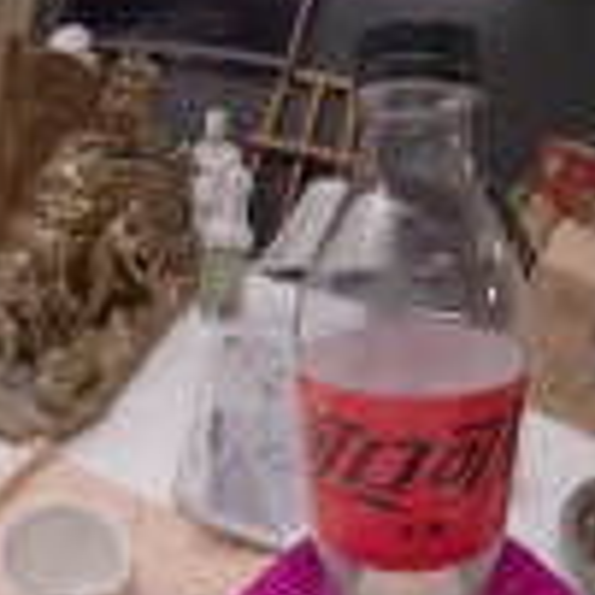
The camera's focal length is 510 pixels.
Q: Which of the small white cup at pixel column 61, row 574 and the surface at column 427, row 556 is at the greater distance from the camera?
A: small white cup at pixel column 61, row 574
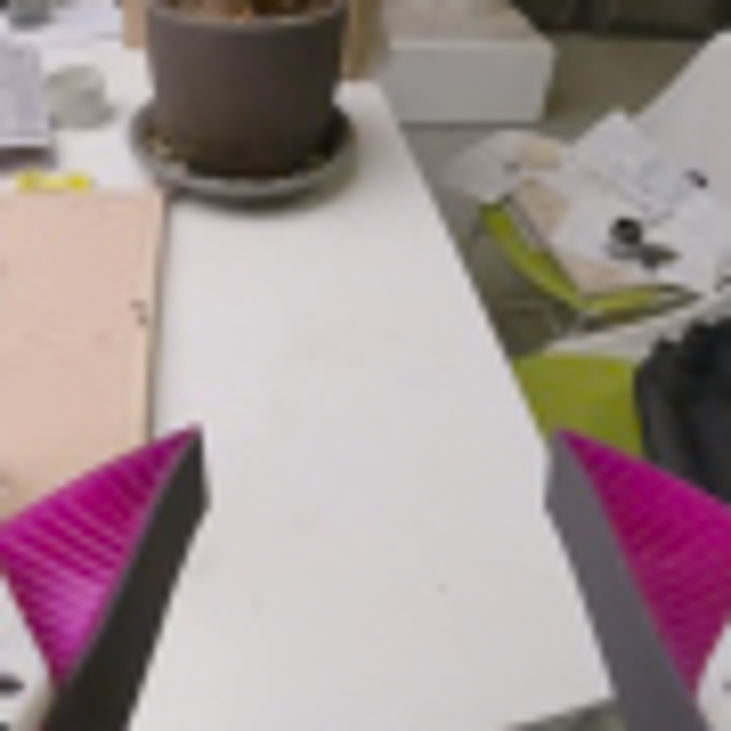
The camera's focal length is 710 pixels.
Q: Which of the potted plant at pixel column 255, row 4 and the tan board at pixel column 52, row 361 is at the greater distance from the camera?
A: potted plant
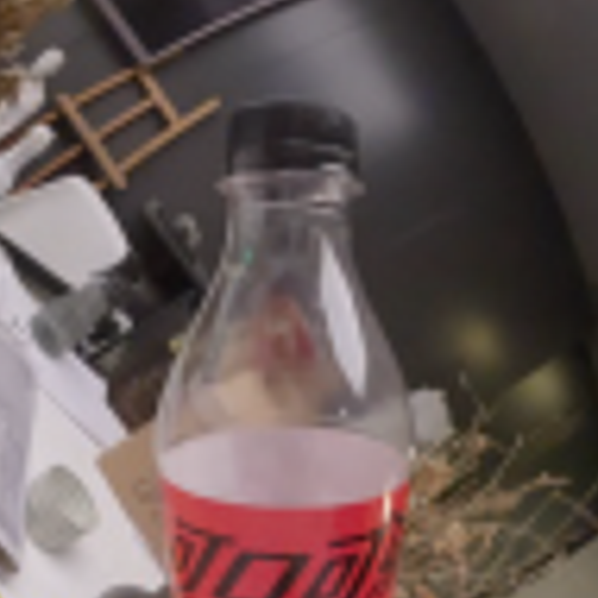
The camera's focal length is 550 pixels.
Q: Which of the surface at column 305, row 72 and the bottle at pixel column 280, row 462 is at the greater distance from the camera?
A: surface at column 305, row 72
